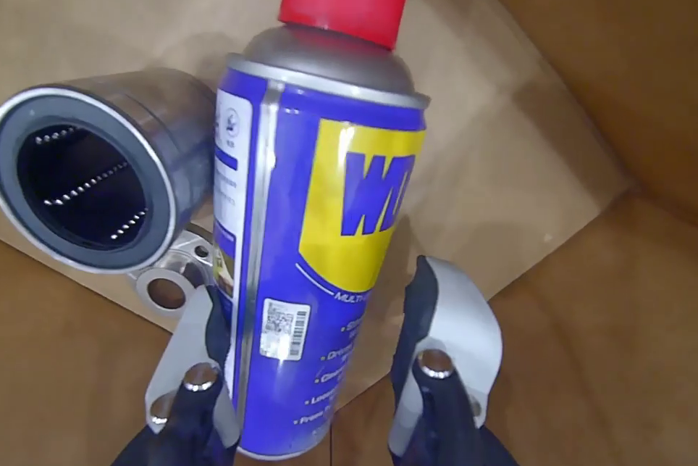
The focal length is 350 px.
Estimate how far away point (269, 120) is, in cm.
7.8
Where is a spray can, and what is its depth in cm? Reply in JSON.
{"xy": [319, 117], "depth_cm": 7.6}
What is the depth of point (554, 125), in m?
0.137
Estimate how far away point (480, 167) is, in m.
0.149
